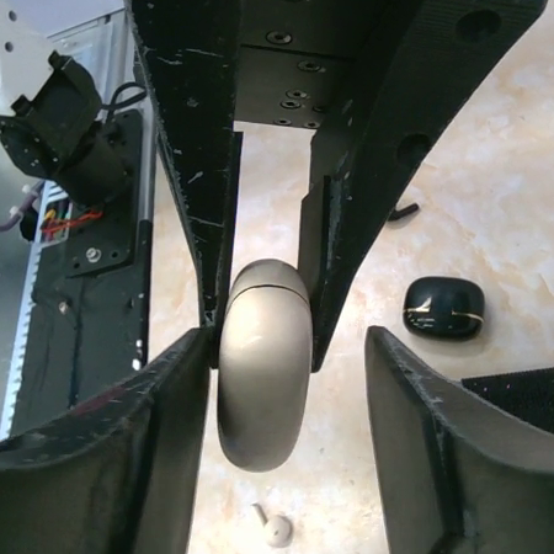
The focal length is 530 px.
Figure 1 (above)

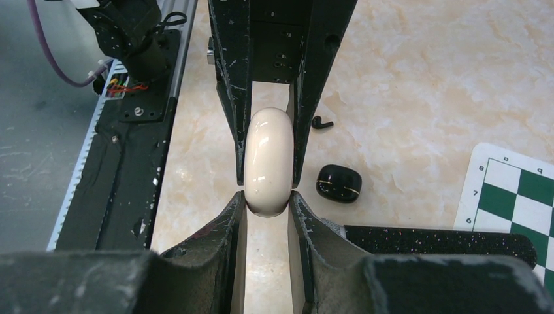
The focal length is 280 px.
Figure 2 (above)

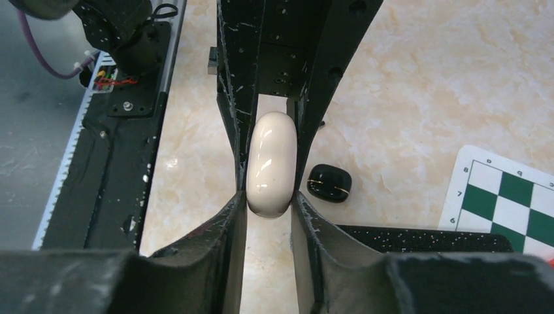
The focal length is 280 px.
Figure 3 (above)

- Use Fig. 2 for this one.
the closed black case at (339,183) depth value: 33.8 cm
